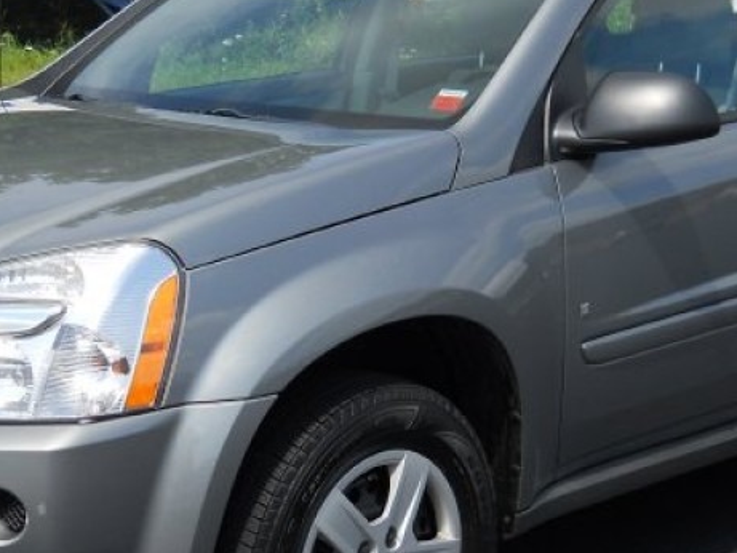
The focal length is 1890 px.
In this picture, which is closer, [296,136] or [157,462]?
[157,462]

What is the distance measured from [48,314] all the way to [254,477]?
525mm

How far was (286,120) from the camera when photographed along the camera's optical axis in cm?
447

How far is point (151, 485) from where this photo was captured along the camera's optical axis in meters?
3.51

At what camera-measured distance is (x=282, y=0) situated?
5143 mm

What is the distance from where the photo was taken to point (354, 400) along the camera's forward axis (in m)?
3.80

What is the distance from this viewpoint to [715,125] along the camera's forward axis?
435 centimetres

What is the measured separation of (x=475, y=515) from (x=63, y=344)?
1064 millimetres

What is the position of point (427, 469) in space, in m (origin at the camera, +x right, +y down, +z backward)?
(0.12, 0.40, -3.98)

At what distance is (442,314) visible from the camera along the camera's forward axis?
3960mm

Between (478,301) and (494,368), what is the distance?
0.74 feet

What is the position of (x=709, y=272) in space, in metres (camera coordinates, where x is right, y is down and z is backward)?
(0.83, -0.01, -4.62)

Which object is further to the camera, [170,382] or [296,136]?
[296,136]

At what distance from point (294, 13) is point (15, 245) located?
5.60 feet

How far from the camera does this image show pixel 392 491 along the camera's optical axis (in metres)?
3.93

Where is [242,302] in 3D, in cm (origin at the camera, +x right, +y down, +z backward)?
(-24, 5, -364)

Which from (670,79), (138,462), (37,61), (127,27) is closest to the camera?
(138,462)

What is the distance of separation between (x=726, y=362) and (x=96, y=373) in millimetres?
1854

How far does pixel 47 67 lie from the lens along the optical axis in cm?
549

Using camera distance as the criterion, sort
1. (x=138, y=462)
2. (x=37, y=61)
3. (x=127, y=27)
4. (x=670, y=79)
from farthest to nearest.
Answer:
(x=37, y=61), (x=127, y=27), (x=670, y=79), (x=138, y=462)

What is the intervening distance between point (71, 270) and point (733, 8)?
2195mm

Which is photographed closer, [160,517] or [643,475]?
[160,517]

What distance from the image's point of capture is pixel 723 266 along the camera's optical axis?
184 inches
